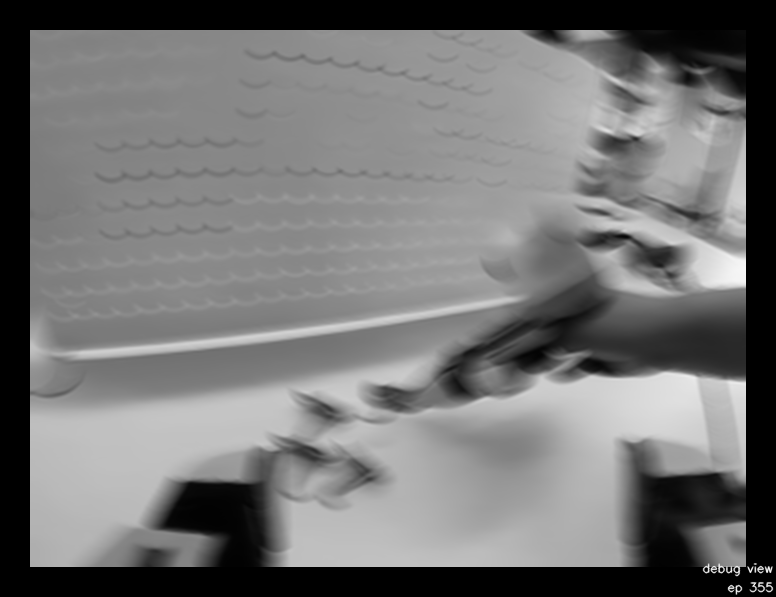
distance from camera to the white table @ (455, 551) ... 22.2 cm
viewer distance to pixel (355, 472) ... 27.3 cm
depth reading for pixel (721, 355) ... 18.7 cm
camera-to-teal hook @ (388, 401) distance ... 33.2 cm
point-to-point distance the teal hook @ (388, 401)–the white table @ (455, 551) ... 14.5 cm
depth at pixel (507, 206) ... 47.3 cm
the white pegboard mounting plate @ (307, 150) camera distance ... 33.2 cm
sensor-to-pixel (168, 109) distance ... 25.7 cm
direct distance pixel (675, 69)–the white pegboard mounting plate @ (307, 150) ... 592.8 cm
